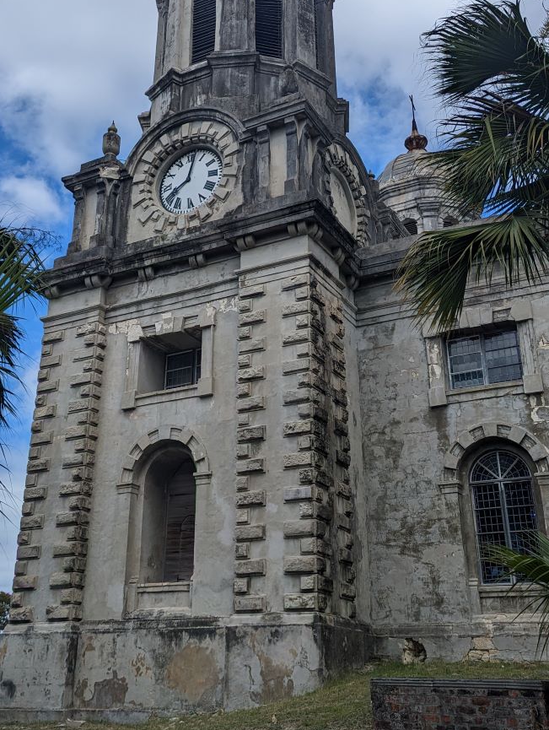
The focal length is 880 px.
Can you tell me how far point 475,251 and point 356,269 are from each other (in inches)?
360

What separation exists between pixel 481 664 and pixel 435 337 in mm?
6386

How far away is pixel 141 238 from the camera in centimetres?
1962

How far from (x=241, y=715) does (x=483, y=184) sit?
27.5ft

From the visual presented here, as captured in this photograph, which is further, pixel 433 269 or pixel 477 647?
pixel 477 647

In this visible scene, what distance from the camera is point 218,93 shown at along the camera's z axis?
2057cm

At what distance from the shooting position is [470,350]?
1799 cm

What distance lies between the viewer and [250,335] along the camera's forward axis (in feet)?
55.5

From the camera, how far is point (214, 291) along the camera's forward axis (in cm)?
1804

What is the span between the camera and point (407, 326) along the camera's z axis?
18.6m

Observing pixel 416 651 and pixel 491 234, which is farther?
pixel 416 651

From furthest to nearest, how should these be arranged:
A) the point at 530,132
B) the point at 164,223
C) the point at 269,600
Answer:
the point at 164,223, the point at 269,600, the point at 530,132

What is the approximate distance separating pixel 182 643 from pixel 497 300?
29.1ft

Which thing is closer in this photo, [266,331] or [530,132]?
[530,132]

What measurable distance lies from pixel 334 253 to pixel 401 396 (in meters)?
3.25

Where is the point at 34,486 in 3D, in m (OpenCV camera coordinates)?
(-4.94, 2.49, 18.14)

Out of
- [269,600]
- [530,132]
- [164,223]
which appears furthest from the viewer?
[164,223]

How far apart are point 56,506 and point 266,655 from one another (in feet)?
18.6

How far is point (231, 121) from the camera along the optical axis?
1929 centimetres

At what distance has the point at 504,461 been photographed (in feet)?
56.1

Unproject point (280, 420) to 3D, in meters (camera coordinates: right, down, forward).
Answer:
(0.10, 1.00, 16.10)

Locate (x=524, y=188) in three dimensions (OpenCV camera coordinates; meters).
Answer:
(2.79, -1.97, 9.78)

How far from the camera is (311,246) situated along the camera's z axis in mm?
17011
